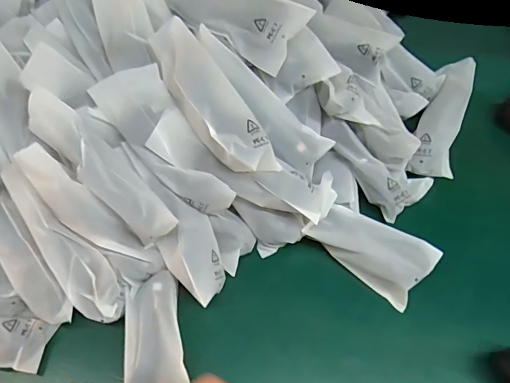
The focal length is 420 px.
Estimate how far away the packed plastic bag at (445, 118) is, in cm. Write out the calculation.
Edges: (456, 62), (430, 177)
Actual size ≈ 12.0 cm
Size in pixels = sqrt((456 - 430)^2 + (177 - 62)^2) = 118 px
Distance = focal length * actual size / size in pixels = 420 * 12.0 / 118 = 42.7 cm
